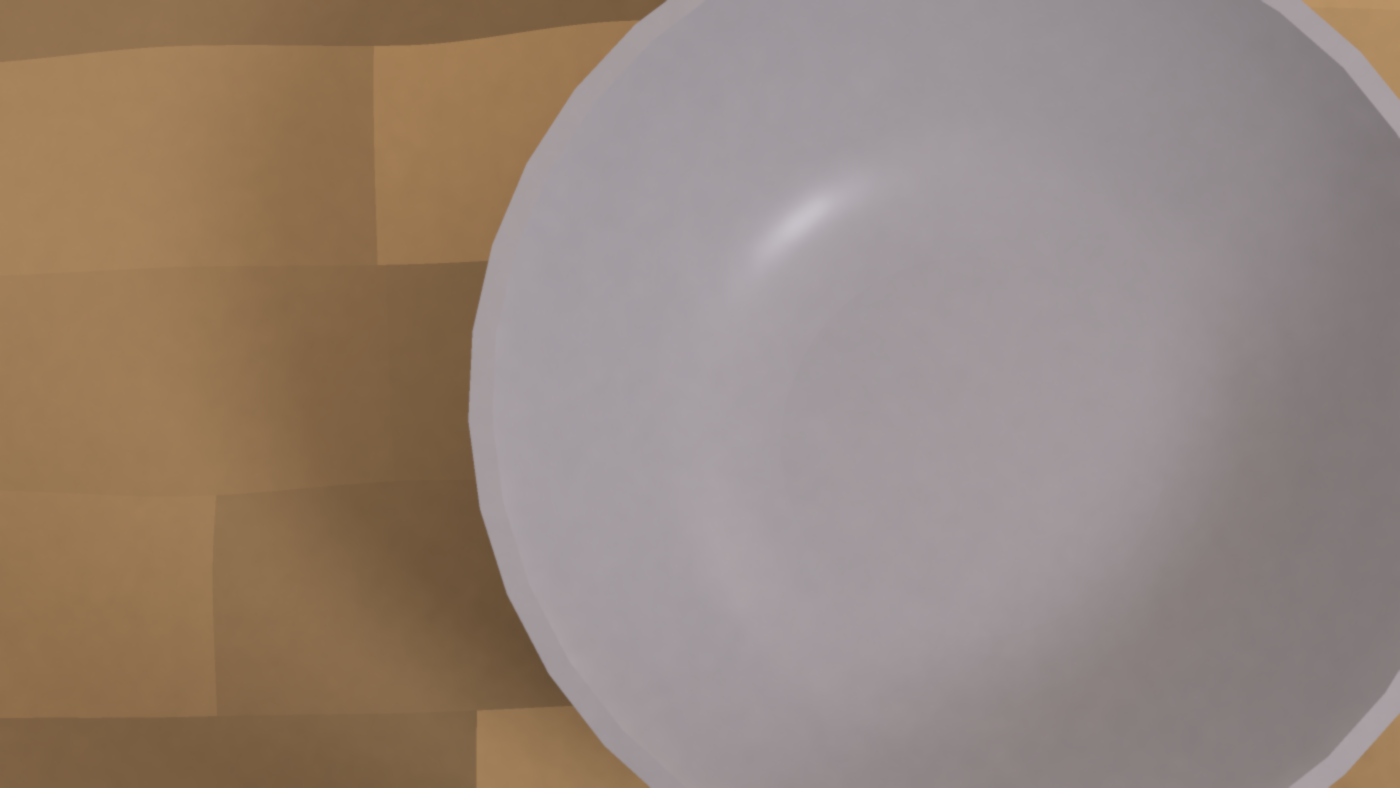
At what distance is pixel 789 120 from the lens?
0.781 m

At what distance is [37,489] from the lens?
0.789 metres

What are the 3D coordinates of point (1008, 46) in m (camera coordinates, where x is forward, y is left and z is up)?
(0.779, -0.040, 0.045)

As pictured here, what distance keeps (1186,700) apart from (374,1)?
14.4 centimetres

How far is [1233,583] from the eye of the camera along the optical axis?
0.779 metres

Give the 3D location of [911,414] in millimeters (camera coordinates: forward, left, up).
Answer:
(786, -28, -3)

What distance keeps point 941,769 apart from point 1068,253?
0.236 feet

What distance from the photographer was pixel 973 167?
0.789 metres

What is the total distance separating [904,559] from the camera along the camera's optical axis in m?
0.783

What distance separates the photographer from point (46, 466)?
2.591 ft

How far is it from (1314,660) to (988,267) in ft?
0.231

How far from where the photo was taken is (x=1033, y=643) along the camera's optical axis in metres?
0.781

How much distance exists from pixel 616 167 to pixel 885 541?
62 millimetres

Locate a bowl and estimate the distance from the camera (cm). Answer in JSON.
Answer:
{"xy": [957, 395], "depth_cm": 78.7}

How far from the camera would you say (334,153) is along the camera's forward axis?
2.614 feet
